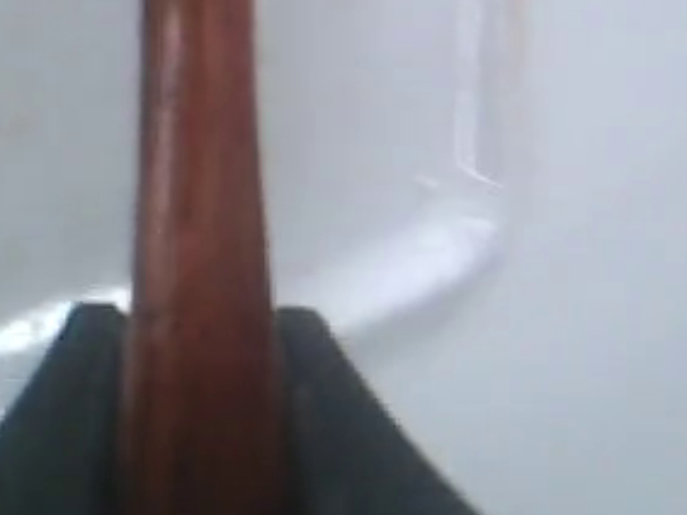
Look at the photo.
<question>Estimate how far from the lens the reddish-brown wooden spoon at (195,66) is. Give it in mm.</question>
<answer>About 99 mm.</answer>
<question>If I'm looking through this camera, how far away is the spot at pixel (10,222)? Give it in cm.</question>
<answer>Depth: 25.1 cm.</answer>
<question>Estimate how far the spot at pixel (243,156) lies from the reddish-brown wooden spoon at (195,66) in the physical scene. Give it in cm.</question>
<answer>Approximately 0.9 cm.</answer>
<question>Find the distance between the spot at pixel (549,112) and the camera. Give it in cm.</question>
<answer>It's 31.2 cm away.</answer>
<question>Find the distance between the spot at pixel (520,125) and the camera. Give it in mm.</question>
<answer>That's 309 mm.</answer>
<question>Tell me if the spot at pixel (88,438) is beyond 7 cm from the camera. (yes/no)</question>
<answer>yes</answer>
